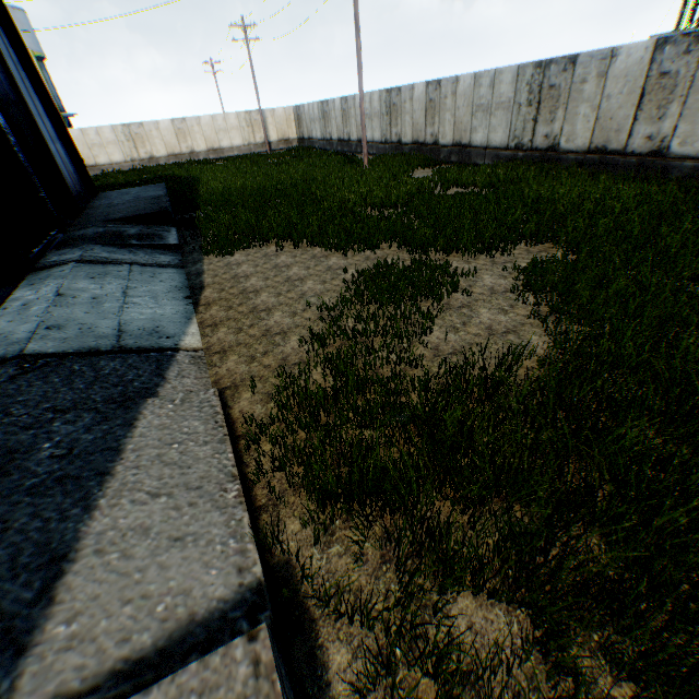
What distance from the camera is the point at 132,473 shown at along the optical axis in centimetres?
326

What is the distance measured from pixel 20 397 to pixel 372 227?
323 inches

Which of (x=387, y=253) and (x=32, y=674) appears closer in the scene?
(x=32, y=674)

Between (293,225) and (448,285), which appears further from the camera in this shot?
(293,225)

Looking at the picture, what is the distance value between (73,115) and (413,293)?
4619cm

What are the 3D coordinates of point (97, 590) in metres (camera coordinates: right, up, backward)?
(-1.74, -1.66, -2.41)

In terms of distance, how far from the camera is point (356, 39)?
50.7 feet

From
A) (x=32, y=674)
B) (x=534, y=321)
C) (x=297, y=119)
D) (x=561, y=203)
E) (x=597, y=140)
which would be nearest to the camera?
(x=32, y=674)

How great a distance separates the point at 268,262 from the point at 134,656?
783 centimetres

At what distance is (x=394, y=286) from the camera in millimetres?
6547

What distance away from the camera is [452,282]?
6367 mm

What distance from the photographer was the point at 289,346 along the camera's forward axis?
549 cm

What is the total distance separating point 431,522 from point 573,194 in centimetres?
1022

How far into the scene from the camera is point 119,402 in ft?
13.9

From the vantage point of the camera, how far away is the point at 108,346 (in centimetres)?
523

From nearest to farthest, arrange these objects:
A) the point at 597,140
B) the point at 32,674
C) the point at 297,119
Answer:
1. the point at 32,674
2. the point at 597,140
3. the point at 297,119

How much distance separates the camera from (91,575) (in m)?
2.49

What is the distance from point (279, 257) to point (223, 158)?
31.0 meters

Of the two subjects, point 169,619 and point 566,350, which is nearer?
point 169,619

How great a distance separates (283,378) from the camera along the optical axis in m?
4.84

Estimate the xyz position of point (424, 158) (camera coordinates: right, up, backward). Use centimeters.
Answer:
(405, 1031, -1891)

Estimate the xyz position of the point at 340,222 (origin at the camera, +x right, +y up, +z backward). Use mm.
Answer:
(-275, 3771, -10359)

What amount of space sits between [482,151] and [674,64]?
7.42m
